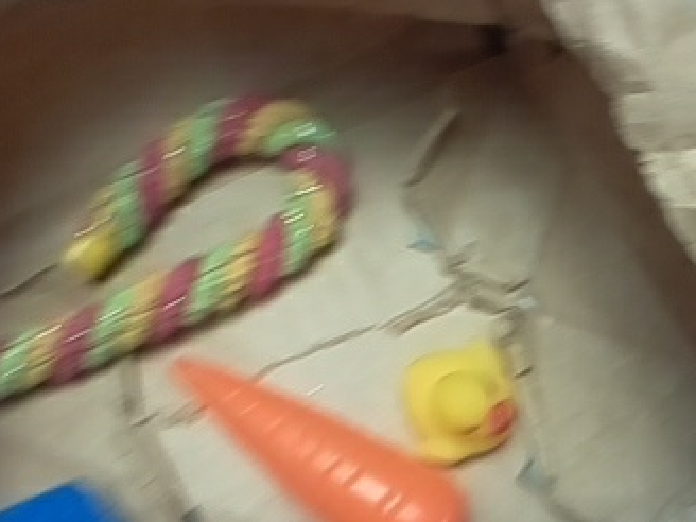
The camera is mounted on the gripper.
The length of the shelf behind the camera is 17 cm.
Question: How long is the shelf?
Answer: The shelf is 17 cm long.

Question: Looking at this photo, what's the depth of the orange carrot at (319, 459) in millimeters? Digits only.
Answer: 191

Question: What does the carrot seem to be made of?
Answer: Smooth orange plastic

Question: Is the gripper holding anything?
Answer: No, nothing in view appears to be held by a gripper.

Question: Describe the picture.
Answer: A blurry view of a striped candy cane, an orange toy carrot, a small yellow rubber duck and part of a blue object on a creased, paper-like surface.

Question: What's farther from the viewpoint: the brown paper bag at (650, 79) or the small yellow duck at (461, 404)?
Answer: small yellow duck

